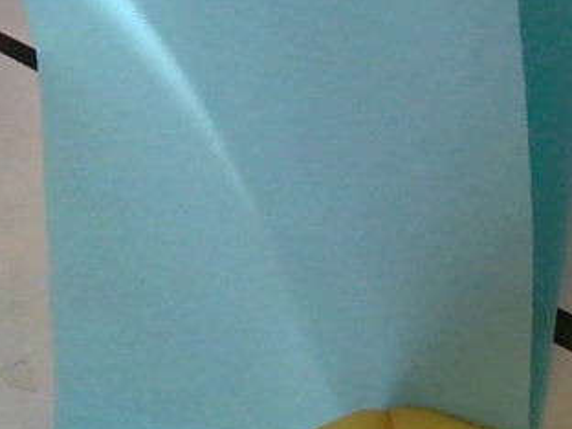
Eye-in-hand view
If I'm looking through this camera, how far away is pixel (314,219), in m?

0.086 m

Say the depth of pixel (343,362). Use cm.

8.8 cm

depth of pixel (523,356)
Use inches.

2.8 in

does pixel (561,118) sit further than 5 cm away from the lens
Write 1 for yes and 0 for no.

1

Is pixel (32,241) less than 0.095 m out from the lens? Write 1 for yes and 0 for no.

0

